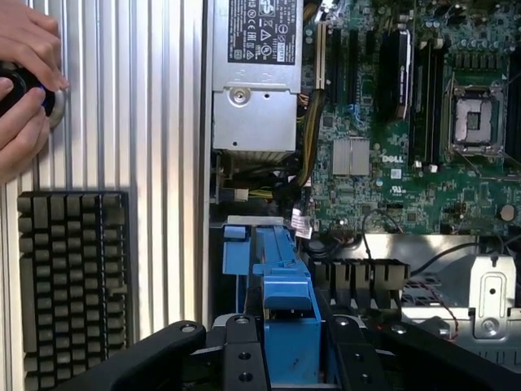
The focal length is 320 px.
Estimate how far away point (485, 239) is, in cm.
41.9
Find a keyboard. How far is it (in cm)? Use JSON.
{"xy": [74, 285], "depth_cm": 37.5}
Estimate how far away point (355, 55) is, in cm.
38.6
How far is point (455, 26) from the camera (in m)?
0.39
